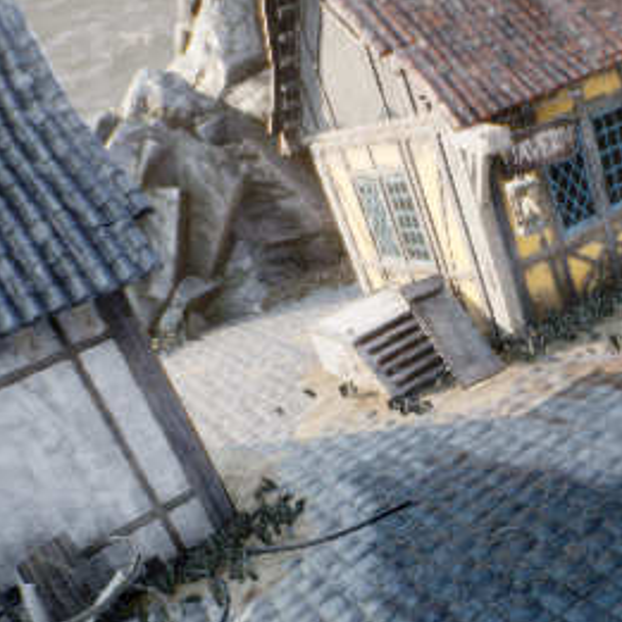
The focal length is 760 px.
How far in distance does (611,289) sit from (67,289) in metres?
7.06

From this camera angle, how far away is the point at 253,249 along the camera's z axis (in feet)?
56.7

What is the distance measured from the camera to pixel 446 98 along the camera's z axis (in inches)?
342

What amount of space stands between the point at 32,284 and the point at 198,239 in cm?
1077

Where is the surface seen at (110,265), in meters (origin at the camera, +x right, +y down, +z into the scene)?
(-1.55, -0.32, 6.58)

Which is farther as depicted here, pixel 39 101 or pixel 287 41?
pixel 287 41

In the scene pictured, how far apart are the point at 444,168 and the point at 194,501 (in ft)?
15.9

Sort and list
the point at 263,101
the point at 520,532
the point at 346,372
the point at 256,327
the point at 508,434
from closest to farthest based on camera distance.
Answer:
the point at 520,532 < the point at 508,434 < the point at 346,372 < the point at 256,327 < the point at 263,101

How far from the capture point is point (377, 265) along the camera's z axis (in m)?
12.3

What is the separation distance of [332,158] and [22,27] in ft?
17.5

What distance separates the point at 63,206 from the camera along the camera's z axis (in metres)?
6.79

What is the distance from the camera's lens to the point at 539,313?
32.0 feet

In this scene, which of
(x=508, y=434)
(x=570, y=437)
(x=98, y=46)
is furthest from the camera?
(x=98, y=46)

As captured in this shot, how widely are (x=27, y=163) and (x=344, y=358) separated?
5.00 m

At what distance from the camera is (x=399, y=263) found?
11.6 m

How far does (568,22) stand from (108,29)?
79.2 meters

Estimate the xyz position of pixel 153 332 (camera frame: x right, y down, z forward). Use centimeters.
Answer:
(-322, 55, 1712)

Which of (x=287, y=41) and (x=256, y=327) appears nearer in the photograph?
(x=287, y=41)

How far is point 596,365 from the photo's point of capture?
845 centimetres

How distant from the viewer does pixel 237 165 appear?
17.1 metres

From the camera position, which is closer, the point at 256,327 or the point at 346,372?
the point at 346,372

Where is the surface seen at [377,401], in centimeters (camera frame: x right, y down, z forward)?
(92, 121, 988)

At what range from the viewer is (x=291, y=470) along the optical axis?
29.4 ft
